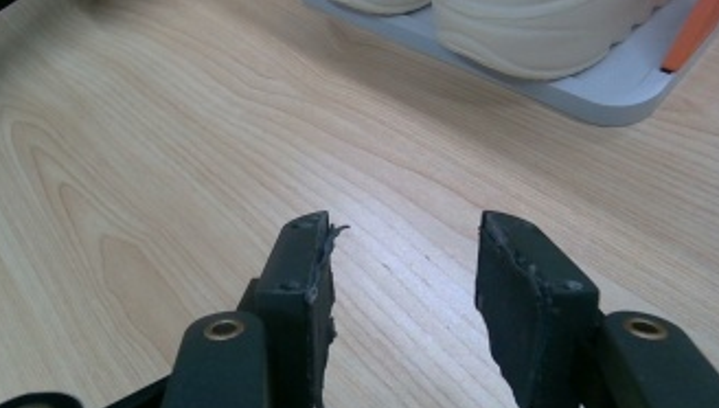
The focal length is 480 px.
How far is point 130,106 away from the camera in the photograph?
307mm

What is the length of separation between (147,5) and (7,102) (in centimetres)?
12.3

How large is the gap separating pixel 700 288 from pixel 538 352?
129 millimetres

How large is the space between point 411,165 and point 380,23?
0.341 feet

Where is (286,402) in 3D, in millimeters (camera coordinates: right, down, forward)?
(-12, 32, 76)

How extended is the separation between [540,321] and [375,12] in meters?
0.235

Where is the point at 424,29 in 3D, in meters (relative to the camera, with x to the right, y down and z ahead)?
(0.036, -0.095, 0.264)

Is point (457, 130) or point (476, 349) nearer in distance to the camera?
point (476, 349)

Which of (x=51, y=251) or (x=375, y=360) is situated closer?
(x=375, y=360)

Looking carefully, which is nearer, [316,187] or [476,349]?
[476,349]

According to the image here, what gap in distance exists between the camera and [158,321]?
0.211m

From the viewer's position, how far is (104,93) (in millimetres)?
322

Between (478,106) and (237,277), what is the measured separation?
14.2 cm

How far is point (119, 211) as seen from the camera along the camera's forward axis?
256mm

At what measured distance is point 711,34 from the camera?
0.713 feet

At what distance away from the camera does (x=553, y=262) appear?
0.079 metres

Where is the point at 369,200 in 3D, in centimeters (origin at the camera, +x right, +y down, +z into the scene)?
(0.5, -0.1, 22.0)

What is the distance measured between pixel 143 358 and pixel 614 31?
249 mm

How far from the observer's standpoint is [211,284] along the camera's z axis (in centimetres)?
21.5

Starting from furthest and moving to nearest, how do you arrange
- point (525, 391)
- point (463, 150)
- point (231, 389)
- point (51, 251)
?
point (51, 251) → point (463, 150) → point (525, 391) → point (231, 389)

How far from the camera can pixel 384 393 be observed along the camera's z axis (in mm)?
170

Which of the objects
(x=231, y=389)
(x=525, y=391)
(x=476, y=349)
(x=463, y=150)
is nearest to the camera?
(x=231, y=389)

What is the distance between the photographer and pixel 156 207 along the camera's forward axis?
0.822 feet
